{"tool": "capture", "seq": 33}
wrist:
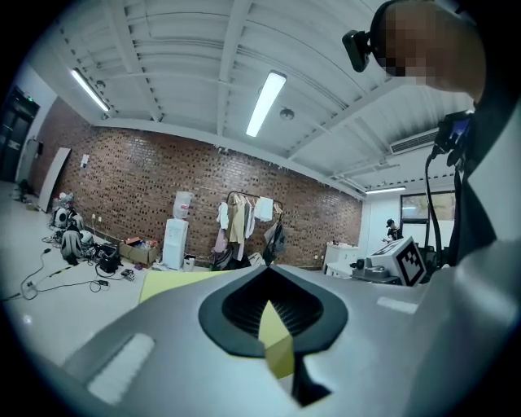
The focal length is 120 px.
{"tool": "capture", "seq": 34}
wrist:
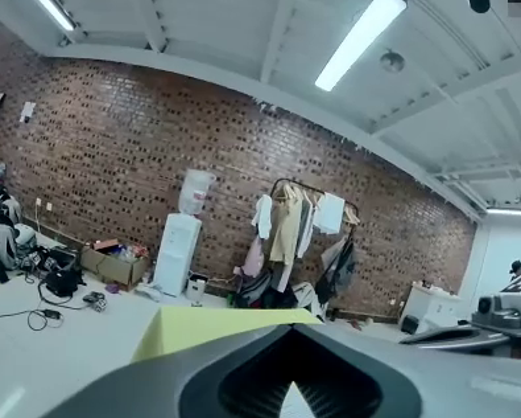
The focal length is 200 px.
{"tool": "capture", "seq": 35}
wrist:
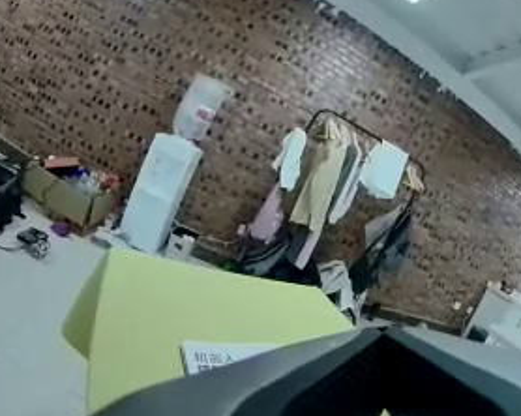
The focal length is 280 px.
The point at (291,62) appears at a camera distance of 223 cm.
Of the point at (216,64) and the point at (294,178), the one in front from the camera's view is the point at (294,178).
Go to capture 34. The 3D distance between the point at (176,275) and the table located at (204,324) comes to 160 cm.
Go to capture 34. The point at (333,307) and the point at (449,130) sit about 289 cm from each other.
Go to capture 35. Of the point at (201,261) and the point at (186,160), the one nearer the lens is the point at (186,160).
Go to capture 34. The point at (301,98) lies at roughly 244 cm from the camera.
